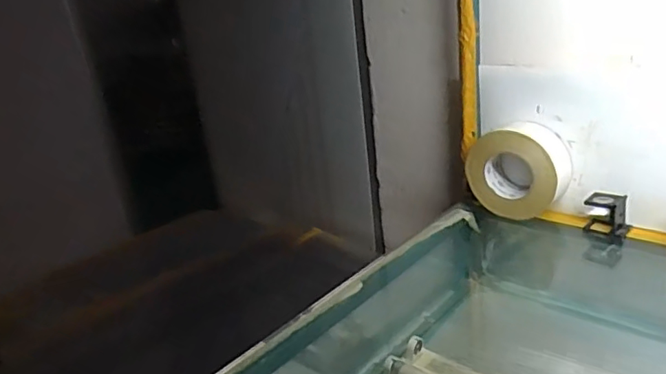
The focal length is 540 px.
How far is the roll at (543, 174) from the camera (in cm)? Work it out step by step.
Edge pixels: (464, 170), (572, 170)
Actual span: about 16.7 cm
Span in pixels = 572 - 464 = 108 px
Distance = focal length * actual span / span in pixels = 540 * 16.7 / 108 = 83.5 cm
